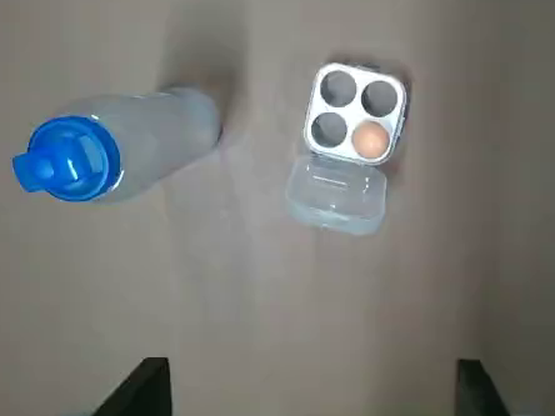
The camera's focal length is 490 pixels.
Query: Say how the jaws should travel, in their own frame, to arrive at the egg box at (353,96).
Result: Move 14 millimetres right, 128 millimetres up and 421 millimetres forward.
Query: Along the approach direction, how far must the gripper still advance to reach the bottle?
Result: Approximately 210 millimetres.
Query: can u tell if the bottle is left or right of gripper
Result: The bottle? left.
